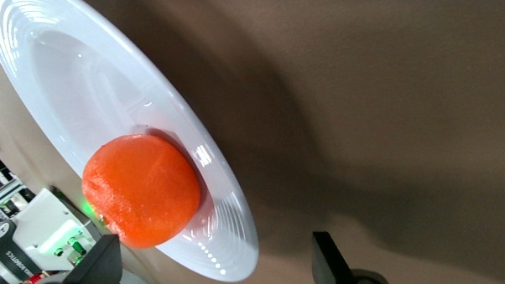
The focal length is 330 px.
<question>Give me the in-plane correction for aiming the gripper at the orange at (140, 183).</question>
<answer>left 4.2 centimeters / up 2.4 centimeters</answer>
<question>Please tell me how far I should go up or down in the end effector's frame to center on the plate at (91, 90).</question>
<answer>up 7.2 centimeters</answer>
<question>How far left or right of the fingertips is the plate at (91, 90)?</question>
<answer>left 8.8 centimeters</answer>
<question>Does the TCP fall short of the orange at (140, 183) after 3 centimeters along its heading? True or false?</question>
<answer>false</answer>
<question>How far must I push the gripper forward so the fingertips line up with the plate at (91, 90)?</question>
<answer>roughly 6.5 centimeters</answer>
